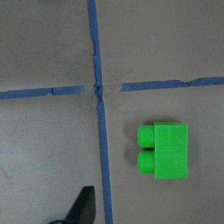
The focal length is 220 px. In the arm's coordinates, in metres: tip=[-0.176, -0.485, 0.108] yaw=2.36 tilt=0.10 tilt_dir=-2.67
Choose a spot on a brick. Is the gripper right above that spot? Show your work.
Brick: pixel (163, 150)
Where the gripper would land: (152, 161)
Offset right in the image: about 0.013 m
Offset up in the image: about 0.012 m
Image right, in the arm's axes = (cos(yaw), sin(yaw)) = (cos(2.36), sin(2.36)) = (-0.710, 0.704)
Image up, in the arm's axes = (-sin(yaw), cos(yaw)) = (-0.704, -0.710)
Move = offset right * image right + offset up * image up = 0.013 * (-0.710, 0.704) + 0.012 * (-0.704, -0.710) = (-0.018, 0.001) m
New position = tip + move = (-0.176, -0.485) + (-0.018, 0.001) = (-0.194, -0.484) m
Length of the move = sqrt((-0.018)^2 + 0.001^2) = 0.018 m
Lined up (within 0.02 m)? 0.018 < 0.02, so yes
